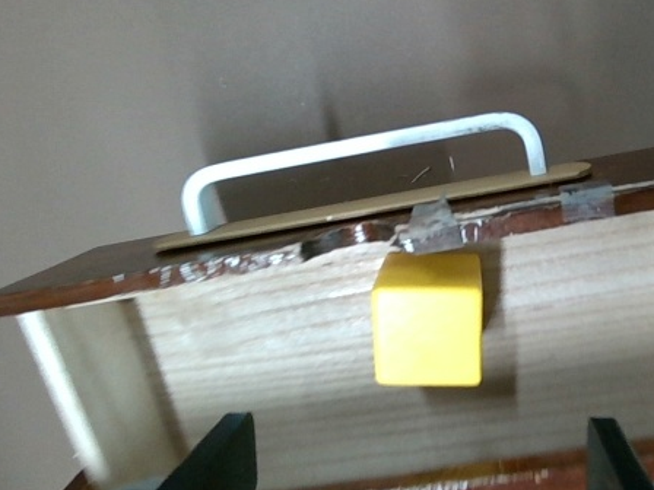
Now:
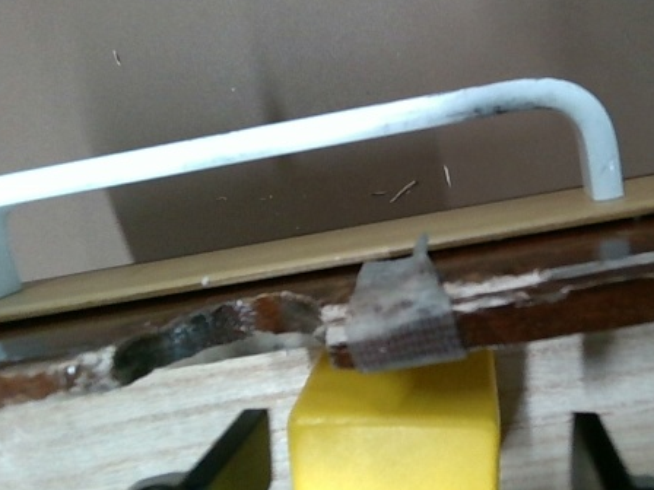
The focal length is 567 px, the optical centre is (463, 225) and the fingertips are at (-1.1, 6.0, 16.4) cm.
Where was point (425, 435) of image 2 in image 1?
[444, 296]
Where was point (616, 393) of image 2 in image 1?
[555, 293]
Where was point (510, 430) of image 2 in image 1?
[491, 317]
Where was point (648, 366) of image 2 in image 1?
[573, 276]
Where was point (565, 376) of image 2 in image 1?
[524, 283]
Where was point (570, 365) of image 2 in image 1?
[526, 276]
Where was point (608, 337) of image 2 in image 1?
[548, 258]
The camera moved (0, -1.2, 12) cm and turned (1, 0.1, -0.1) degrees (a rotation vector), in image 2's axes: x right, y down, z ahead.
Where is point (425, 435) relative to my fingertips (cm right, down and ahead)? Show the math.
In image 1: (444, 296)
Lens distortion: small
Corrected for the turn = (444, 296) rotated by (-1, -0.1, 0.1) degrees = (443, 306)
Disparity in y = 306 − 435 = -129 px
Pixels from centre = 306 − 225 = 81 px
Depth = (focal length × move down − pixels from centre × move ahead) ÷ disparity = (567 × (-1.2) − 81 × 12) ÷ (-129) = (-680.4 − 972) ÷ (-129) = -1652.4 ÷ (-129) = 12.8 cm
Right of the camera = (x − centre x) × depth ÷ focal length = (425 − 463) × 12.8 ÷ 567 = -0.9 cm
Down from the camera = (y − centre y) × depth ÷ focal length = (435 − 225) × 12.8 ÷ 567 = 4.7 cm
From the fingertips = (right, down, depth) − fingertips = (-0.9, 4.7, 12.8) − (-1.1, 6.0, 16.4) = (0.2, -1.3, -3.6) cm
Between the fingers? maybe
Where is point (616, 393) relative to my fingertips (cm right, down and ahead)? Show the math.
In image 1: (555, 293)
Lens distortion: small
Corrected for the turn = (555, 293) rotated by (-1, -0.1, 0.1) degrees = (554, 303)
Disparity in y = 303 − 393 = -90 px
Pixels from centre = 303 − 225 = 78 px
Depth = (focal length × move down − pixels from centre × move ahead) ÷ disparity = (567 × (-1.2) − 78 × 12) ÷ (-90) = (-680.4 − 936) ÷ (-90) = -1616.4 ÷ (-90) = 18.0 cm
Right of the camera = (x − centre x) × depth ÷ focal length = (616 − 463) × 18.0 ÷ 567 = 4.9 cm
Down from the camera = (y − centre y) × depth ÷ focal length = (393 − 225) × 18.0 ÷ 567 = 5.3 cm
From the fingertips = (right, down, depth) − fingertips = (4.9, 5.3, 18.0) − (-1.1, 6.0, 16.4) = (6.0, -0.7, 1.6) cm
Between the fingers? no
